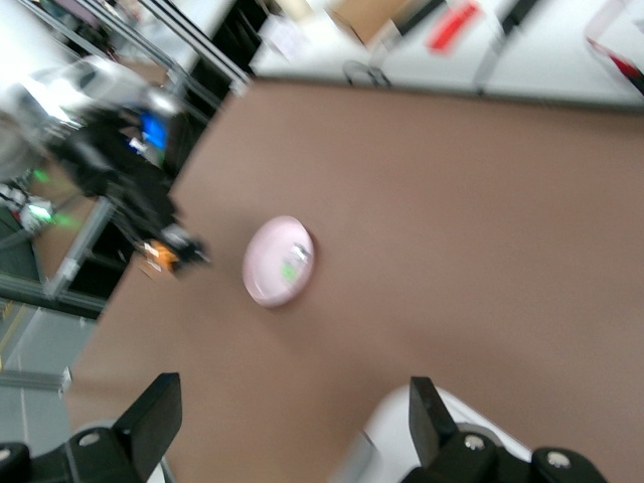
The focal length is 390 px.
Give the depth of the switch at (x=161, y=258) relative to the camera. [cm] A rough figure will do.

approx. 44 centimeters

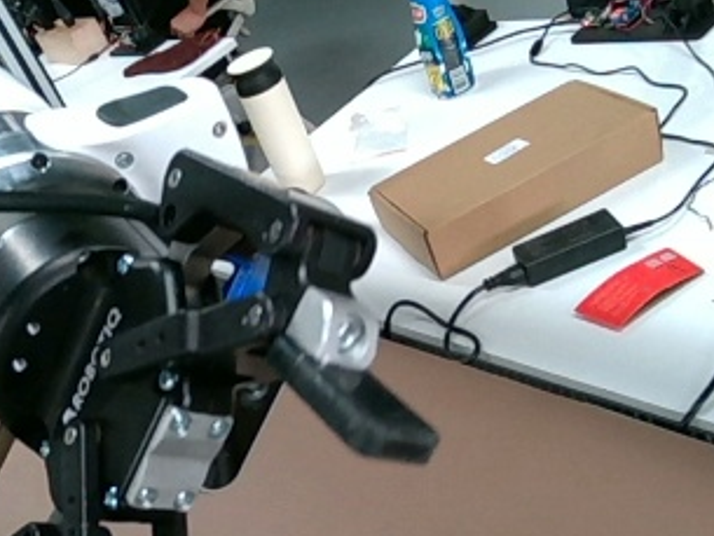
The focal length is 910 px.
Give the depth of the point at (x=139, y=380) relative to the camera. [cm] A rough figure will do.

approx. 27 centimeters

